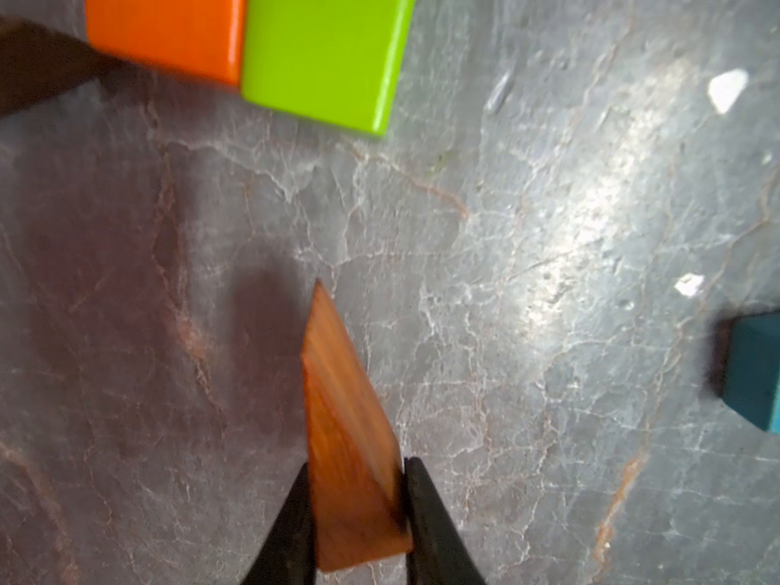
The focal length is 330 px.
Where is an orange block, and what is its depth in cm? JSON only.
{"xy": [177, 35], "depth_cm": 6.2}
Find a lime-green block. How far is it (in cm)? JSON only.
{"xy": [323, 49], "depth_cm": 6.1}
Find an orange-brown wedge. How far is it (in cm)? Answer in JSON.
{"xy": [356, 474], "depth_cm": 6.8}
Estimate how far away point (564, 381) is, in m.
0.112
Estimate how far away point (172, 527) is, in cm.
15.5
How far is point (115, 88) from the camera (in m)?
0.093
